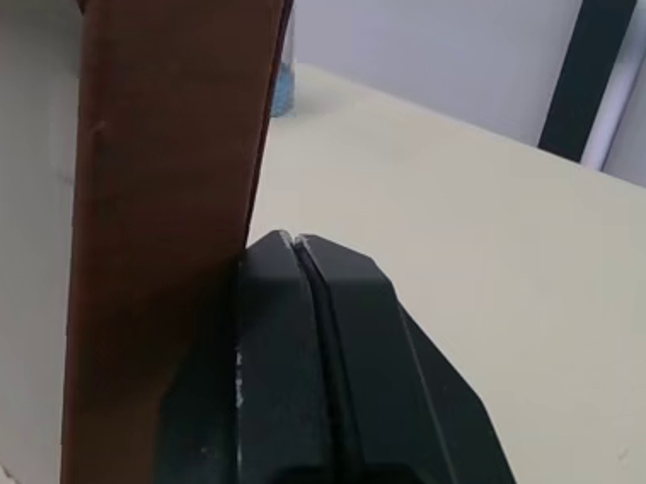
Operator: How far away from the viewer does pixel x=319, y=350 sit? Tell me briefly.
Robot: Along the camera's viewing axis, pixel x=319, y=350 is 6.9 cm out.
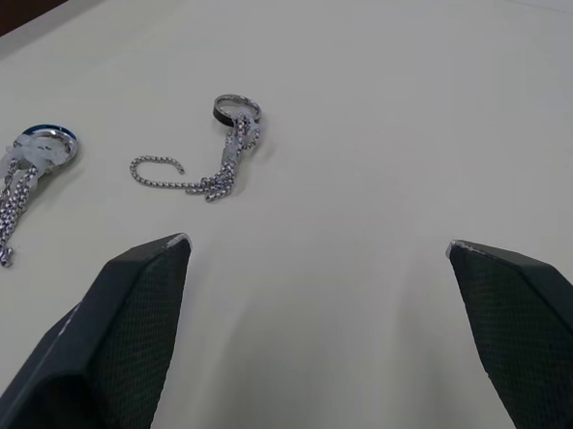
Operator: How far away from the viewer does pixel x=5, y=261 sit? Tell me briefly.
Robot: Along the camera's viewing axis, pixel x=5, y=261 is 13.0 cm out.
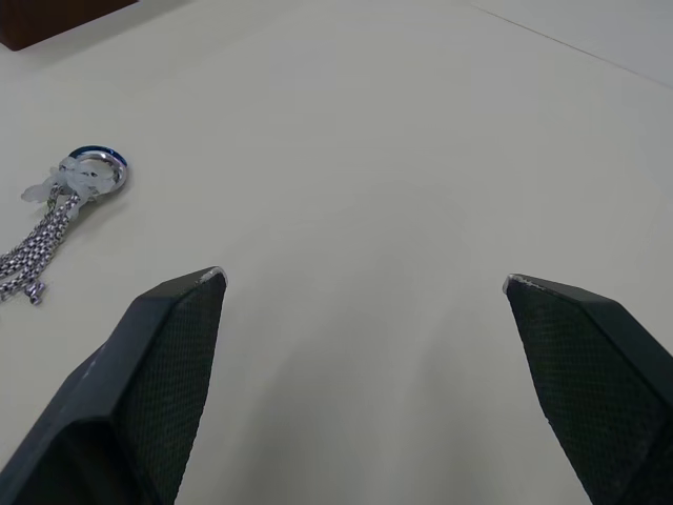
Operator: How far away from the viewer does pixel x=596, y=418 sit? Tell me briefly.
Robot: Along the camera's viewing axis, pixel x=596, y=418 is 6.8 cm out.
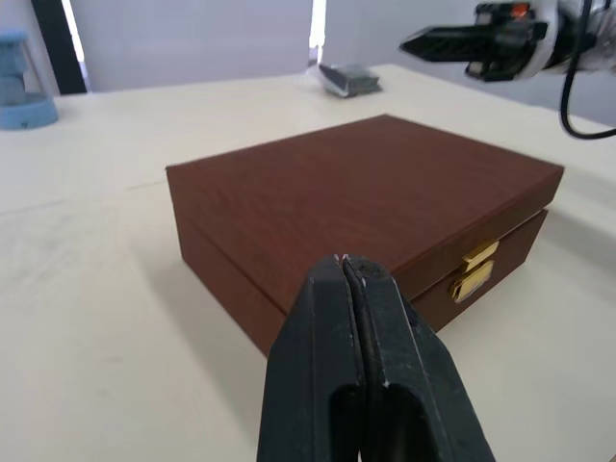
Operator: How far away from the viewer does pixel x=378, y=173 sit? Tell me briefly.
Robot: Along the camera's viewing axis, pixel x=378, y=173 is 24.7 cm out.
